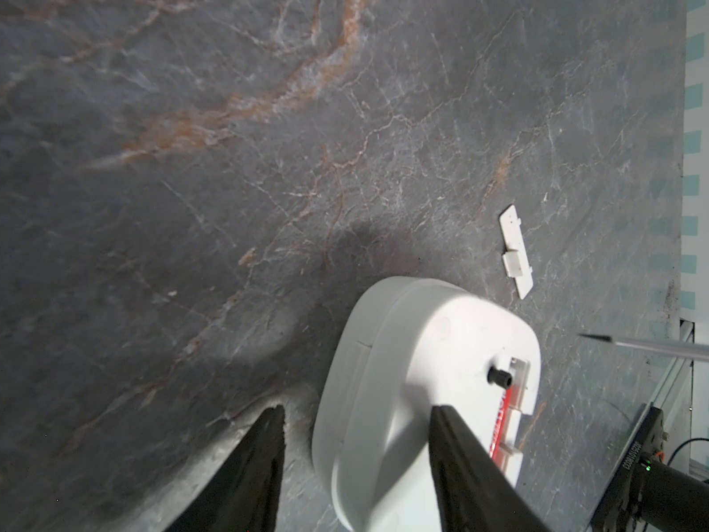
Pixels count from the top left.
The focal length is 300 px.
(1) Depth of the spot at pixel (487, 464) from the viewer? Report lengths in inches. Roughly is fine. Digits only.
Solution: 3
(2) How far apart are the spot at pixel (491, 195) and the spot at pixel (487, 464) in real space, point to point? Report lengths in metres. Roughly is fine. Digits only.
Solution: 0.14
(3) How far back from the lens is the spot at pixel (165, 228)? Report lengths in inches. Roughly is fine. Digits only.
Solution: 3
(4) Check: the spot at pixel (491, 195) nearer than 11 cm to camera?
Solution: no
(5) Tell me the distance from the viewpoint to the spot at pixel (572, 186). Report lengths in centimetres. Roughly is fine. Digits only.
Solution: 22
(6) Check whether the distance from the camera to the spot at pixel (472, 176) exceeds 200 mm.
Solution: no
